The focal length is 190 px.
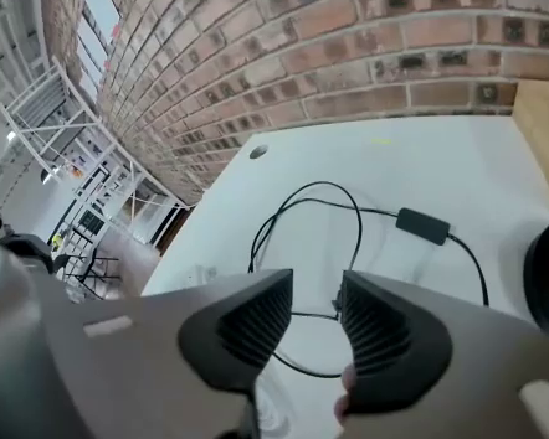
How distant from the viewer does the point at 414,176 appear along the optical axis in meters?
0.217

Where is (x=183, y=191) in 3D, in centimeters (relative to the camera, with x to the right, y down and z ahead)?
(-84.6, -23.1, 172.1)

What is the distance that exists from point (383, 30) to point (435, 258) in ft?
1.162

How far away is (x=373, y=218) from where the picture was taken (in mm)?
223

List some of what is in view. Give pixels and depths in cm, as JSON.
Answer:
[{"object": "table", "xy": [446, 161], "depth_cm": 19.4}, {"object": "inline switch", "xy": [424, 226], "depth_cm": 16.6}]

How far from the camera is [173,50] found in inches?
15.95

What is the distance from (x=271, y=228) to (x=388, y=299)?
9.65 inches

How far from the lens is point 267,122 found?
49.7 cm

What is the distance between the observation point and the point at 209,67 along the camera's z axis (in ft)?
1.351

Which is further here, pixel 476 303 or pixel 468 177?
pixel 468 177

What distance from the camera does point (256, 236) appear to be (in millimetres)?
314

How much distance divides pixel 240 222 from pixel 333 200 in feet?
0.579

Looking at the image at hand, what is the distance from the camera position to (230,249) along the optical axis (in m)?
0.334

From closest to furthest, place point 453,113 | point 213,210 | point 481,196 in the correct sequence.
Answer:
point 481,196
point 453,113
point 213,210

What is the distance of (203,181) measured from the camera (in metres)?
1.207

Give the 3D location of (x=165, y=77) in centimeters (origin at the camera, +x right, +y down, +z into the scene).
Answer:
(-40.7, -45.8, 52.1)

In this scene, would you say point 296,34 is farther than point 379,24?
Yes

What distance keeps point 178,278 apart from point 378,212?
14.67 inches
